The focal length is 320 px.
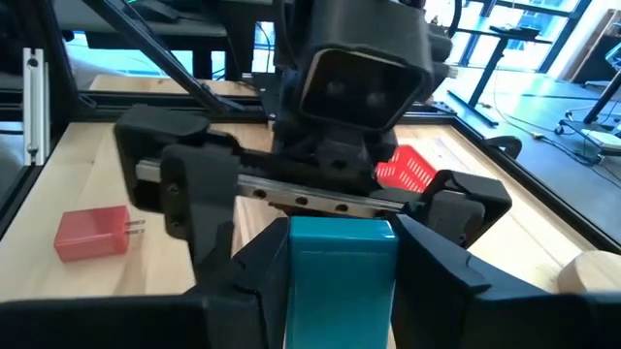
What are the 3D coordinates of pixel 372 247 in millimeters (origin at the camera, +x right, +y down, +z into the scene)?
(17, 22, 95)

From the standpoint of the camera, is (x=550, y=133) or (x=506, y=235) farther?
(x=550, y=133)

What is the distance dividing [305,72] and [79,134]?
0.482 meters

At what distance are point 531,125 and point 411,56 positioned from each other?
372.5 cm

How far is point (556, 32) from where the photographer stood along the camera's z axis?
3.854m

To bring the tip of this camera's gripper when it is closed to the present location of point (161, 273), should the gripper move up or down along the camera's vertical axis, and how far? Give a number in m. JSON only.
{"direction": "down", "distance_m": 0.079}

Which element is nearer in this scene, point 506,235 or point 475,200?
point 475,200

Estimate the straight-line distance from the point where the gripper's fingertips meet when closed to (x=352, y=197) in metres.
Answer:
0.049

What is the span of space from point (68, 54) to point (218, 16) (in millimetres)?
430

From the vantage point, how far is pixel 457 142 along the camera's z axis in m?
0.654

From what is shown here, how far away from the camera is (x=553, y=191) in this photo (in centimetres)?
52.7

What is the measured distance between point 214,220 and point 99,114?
1.598ft

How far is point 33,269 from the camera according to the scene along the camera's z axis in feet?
0.943

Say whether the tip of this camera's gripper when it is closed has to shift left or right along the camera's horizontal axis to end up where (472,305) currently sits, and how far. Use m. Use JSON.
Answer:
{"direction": "right", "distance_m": 0.019}

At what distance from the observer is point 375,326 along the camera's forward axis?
0.100 meters

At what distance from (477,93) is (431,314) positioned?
11.842 feet

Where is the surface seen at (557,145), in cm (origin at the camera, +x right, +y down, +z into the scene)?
(221.0, -26.4, 285.9)

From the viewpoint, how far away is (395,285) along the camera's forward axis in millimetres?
95

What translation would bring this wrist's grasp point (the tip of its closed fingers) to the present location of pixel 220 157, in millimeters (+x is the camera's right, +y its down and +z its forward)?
(-48, -25, 12)

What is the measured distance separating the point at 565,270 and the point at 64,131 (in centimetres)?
70.7

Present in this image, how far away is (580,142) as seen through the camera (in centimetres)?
296.8

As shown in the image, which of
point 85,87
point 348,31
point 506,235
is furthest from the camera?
point 85,87

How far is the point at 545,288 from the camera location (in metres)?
0.377

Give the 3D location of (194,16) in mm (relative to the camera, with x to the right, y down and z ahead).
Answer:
(-314, -403, 796)

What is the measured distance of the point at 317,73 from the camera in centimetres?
12.3

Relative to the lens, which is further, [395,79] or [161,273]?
[161,273]

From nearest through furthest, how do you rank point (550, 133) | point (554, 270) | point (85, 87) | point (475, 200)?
1. point (475, 200)
2. point (554, 270)
3. point (85, 87)
4. point (550, 133)
